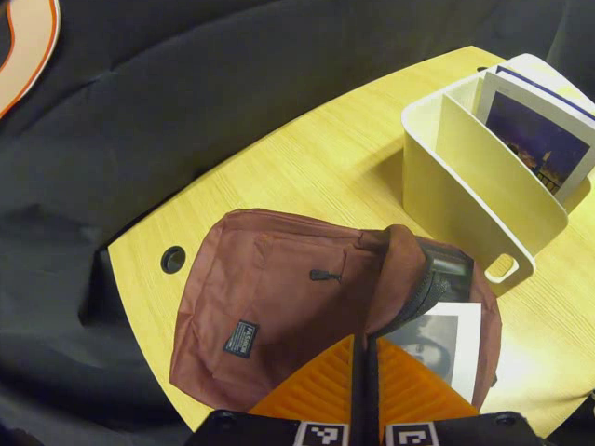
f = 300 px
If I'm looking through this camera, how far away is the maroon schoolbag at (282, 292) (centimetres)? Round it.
33 centimetres
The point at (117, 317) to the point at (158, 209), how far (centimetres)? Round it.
25 centimetres
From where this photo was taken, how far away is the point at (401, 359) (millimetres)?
109 millimetres
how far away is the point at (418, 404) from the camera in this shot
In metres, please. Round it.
0.08 metres
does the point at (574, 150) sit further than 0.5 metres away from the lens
no
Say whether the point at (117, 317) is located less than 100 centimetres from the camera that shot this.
yes
